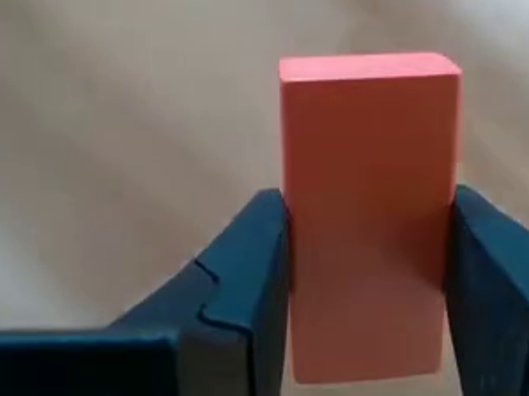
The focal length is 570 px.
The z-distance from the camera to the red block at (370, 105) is 9 centimeters.
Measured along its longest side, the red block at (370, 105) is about 6 centimeters.
